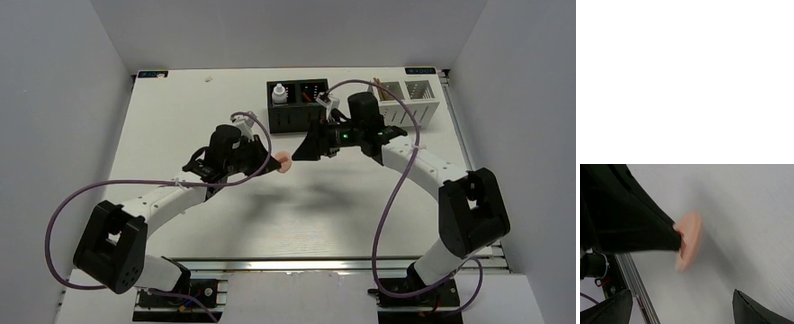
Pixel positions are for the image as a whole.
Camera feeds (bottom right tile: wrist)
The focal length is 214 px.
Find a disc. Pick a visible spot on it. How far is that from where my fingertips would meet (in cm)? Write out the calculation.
Where the fingertips would meet: at (682, 294), depth ≈ 14.9 cm
Disc: at (689, 238), depth ≈ 17.2 cm
Ahead = object depth - fingertip depth = 17.2 - 14.9 = 2.3 cm
Right of the fingertips ≈ 0.5 cm
Down from the fingertips ≈ -4.3 cm
Total distance = √(ahead² + right² + down²) = √(2.3² + 0.5² + (-4.3)²) = 4.9 cm
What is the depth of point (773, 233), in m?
0.271
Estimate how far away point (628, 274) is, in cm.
50.5
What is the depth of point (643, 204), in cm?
18.5
